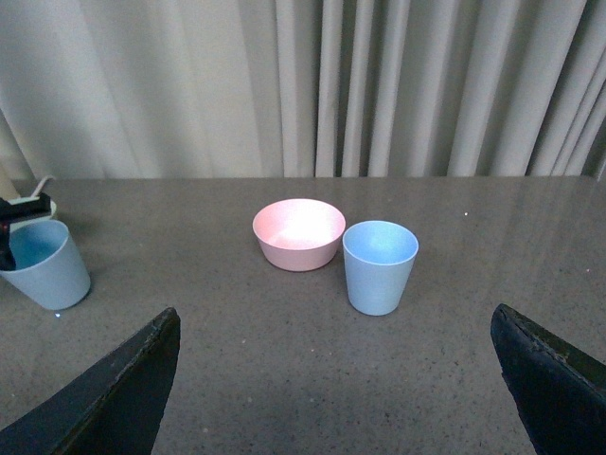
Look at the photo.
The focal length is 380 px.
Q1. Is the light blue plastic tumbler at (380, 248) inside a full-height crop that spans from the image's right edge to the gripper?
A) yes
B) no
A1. A

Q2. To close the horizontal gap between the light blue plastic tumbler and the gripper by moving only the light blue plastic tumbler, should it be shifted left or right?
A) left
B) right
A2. A

